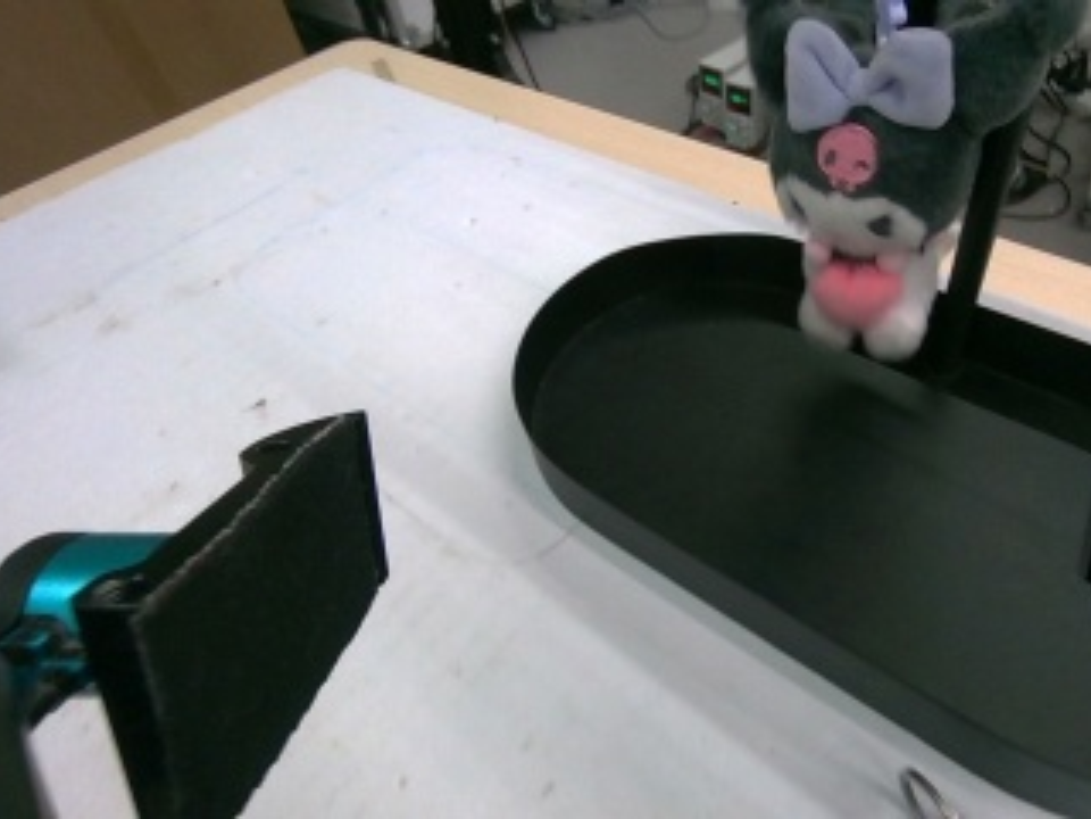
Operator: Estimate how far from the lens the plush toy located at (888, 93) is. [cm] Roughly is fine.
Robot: 20 centimeters
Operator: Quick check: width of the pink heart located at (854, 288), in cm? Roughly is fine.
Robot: 2 centimeters
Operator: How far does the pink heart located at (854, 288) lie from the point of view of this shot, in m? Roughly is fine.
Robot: 0.24 meters
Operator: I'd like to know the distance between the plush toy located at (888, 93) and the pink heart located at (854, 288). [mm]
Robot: 61 millimeters
